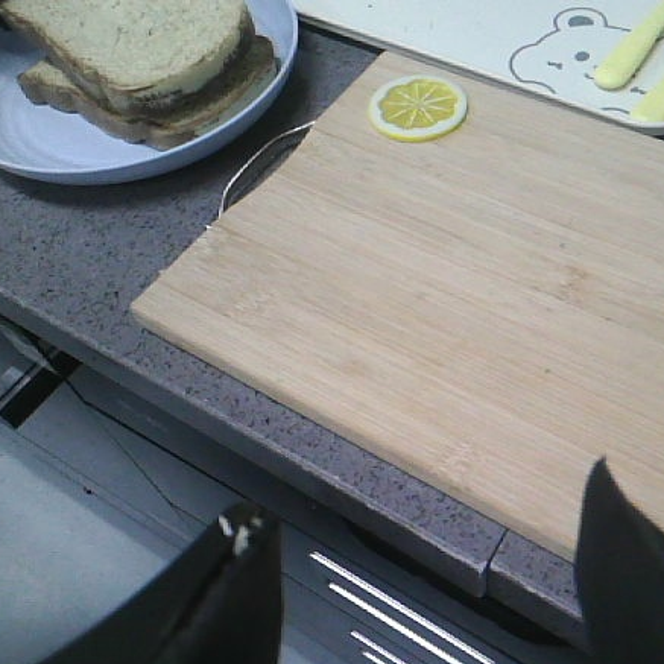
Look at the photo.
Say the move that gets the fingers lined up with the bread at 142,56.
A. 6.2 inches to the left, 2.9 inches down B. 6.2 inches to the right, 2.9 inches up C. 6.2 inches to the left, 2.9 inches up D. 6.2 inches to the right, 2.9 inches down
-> C
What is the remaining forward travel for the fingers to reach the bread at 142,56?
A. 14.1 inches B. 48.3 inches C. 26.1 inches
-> A
